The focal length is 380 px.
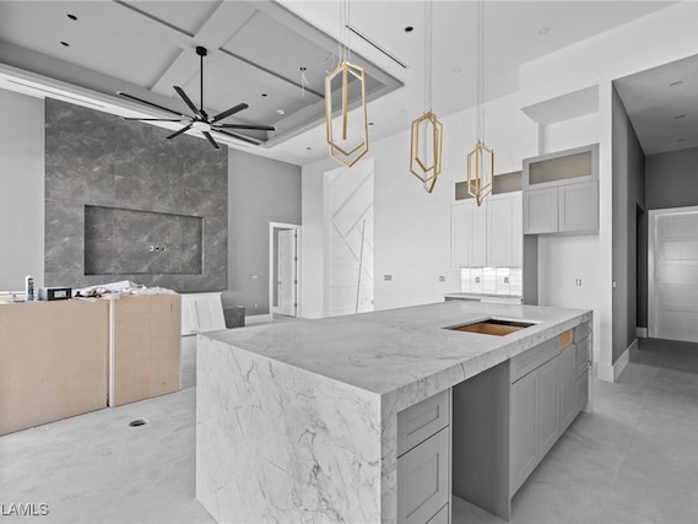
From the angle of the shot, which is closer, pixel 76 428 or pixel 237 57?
pixel 76 428

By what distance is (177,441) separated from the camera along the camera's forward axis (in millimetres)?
2716

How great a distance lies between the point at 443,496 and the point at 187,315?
620 centimetres

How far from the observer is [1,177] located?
210 inches

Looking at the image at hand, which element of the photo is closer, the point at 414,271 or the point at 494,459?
the point at 494,459

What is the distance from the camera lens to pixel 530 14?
145 inches

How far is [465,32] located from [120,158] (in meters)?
5.59

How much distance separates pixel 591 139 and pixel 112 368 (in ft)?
19.6

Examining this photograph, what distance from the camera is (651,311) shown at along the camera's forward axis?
21.0 feet

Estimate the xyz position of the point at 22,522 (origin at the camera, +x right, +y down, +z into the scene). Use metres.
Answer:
(-1.58, 1.26, 1.85)

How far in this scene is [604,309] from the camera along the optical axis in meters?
4.10

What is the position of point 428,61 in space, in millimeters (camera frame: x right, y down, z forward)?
(972, -2433, 4558)

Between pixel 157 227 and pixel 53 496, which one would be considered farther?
pixel 157 227

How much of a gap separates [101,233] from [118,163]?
3.90 ft

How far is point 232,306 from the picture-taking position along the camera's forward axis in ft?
25.6

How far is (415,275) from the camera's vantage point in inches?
258

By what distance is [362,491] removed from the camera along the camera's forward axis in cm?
114

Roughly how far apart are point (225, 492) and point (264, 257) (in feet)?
22.5

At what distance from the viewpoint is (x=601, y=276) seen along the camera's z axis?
4.07 meters

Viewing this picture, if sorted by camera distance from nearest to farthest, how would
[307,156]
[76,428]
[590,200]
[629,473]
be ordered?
[629,473], [76,428], [590,200], [307,156]

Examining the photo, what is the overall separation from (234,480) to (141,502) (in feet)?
2.37

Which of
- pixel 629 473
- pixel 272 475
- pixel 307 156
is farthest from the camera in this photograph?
pixel 307 156

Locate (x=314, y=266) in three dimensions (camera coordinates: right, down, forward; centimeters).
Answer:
(-80, 12, 877)
